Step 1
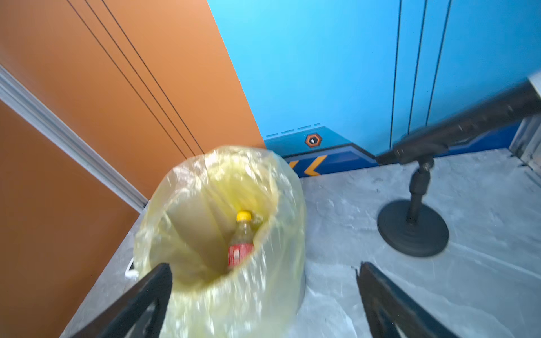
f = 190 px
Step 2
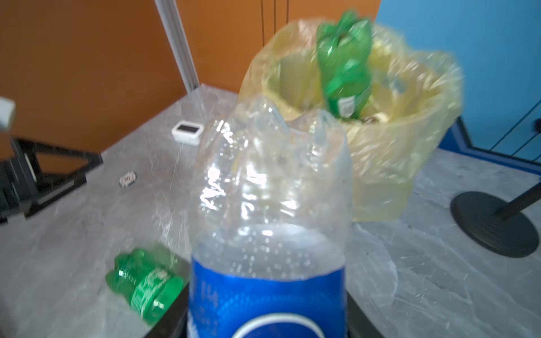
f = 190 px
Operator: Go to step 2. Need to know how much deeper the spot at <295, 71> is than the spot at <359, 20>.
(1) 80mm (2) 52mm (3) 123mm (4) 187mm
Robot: (2)
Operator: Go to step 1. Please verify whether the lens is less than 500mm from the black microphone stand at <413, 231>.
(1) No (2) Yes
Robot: (2)
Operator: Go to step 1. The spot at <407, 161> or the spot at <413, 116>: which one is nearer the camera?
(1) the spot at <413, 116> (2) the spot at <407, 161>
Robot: (2)
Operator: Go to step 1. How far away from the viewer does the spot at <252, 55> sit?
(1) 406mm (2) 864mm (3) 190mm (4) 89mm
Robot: (1)
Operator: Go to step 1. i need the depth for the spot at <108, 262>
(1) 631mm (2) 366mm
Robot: (1)
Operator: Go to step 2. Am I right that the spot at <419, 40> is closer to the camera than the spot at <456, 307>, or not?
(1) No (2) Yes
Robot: (1)
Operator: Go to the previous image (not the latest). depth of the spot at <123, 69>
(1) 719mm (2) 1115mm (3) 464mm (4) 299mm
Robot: (3)
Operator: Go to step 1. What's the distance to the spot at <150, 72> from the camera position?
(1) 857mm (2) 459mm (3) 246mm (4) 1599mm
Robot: (2)
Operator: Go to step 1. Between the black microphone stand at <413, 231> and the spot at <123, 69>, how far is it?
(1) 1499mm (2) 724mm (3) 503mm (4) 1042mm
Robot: (2)
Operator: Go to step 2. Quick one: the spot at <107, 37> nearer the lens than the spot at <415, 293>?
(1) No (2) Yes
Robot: (1)
